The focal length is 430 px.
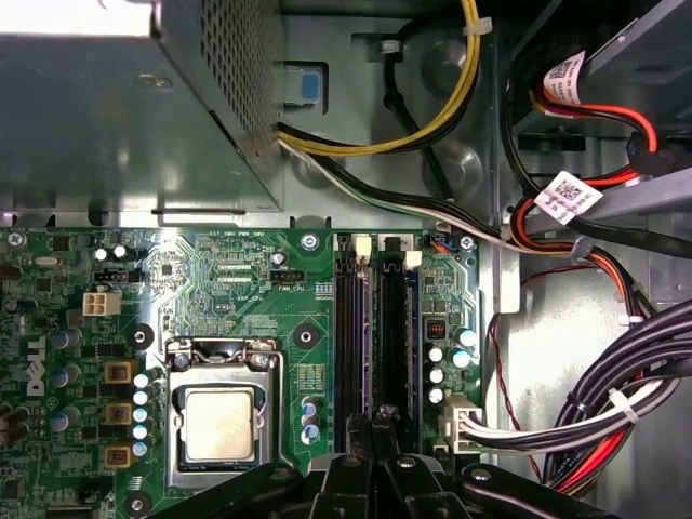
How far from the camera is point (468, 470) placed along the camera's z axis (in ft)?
0.344

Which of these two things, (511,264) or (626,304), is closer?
(626,304)

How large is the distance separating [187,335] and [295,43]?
0.151 m

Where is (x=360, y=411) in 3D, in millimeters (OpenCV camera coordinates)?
(7, 64, 189)

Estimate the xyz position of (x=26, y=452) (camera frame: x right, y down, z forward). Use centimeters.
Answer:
(-14.2, 8.4, 19.0)

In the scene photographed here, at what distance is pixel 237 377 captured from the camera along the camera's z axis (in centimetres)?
18.9

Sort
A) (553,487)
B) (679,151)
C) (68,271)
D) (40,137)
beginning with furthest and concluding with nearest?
1. (68,271)
2. (553,487)
3. (679,151)
4. (40,137)

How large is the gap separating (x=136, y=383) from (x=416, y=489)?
141 mm

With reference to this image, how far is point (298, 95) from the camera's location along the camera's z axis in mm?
210

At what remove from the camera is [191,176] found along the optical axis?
137 millimetres

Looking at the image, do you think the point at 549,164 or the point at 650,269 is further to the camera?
the point at 549,164

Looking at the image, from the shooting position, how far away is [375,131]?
211 millimetres

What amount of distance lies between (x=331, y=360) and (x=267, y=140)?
10.0cm

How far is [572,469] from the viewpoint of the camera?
14.8 centimetres

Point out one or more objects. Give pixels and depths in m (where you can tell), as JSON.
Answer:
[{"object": "red cables", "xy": [621, 177]}, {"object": "silver processor", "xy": [220, 422], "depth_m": 0.188}, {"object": "green motherboard", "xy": [215, 282], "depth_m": 0.196}, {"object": "thin dark blue-green board stick", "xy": [398, 325], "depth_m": 0.184}]

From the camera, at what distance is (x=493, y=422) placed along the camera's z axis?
207mm

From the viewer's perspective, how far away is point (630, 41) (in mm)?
126

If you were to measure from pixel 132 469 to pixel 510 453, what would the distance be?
0.534 ft
